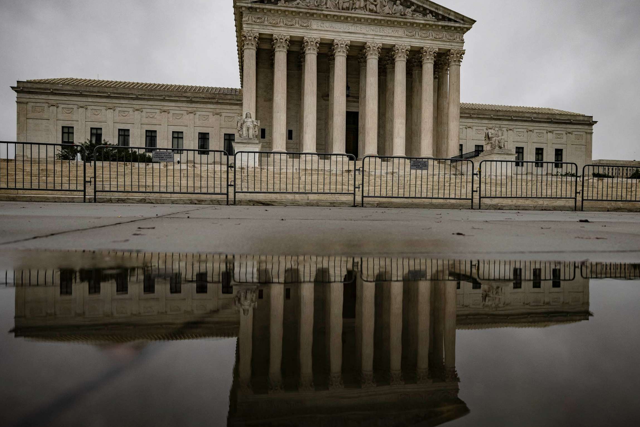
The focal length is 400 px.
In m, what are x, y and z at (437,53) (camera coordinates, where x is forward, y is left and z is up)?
(30.01, -8.71, 11.90)

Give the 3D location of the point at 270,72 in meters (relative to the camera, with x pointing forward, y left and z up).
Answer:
(31.45, 3.86, 11.05)

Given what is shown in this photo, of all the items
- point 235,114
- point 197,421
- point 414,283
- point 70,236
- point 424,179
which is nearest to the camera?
point 197,421

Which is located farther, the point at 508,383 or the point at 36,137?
the point at 36,137

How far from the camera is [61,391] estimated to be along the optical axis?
66 centimetres

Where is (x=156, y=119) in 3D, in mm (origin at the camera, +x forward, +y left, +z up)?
(34672, 14132, 8120)

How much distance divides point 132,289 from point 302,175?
17.7 m

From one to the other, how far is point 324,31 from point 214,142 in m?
14.2

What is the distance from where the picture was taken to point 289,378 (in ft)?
2.59

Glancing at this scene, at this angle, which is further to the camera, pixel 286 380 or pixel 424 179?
pixel 424 179

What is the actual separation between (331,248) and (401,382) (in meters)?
1.82

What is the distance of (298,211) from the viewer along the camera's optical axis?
24.4ft

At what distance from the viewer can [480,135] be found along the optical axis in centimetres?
3986

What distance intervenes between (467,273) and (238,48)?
35.0 metres

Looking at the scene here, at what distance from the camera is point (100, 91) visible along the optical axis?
3340 cm

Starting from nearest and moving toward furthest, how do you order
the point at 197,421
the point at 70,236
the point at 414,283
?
the point at 197,421, the point at 414,283, the point at 70,236

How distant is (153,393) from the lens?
676mm

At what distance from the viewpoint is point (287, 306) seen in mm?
1243

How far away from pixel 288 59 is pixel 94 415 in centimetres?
3329

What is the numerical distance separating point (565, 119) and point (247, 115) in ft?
113

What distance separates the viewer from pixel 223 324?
1.05m

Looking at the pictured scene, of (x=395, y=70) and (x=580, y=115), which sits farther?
(x=580, y=115)

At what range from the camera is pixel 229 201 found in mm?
10483
